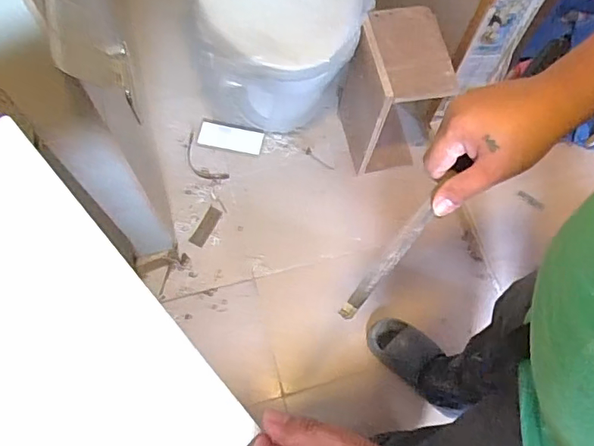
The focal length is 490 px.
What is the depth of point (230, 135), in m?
1.428
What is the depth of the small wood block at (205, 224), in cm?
135.3
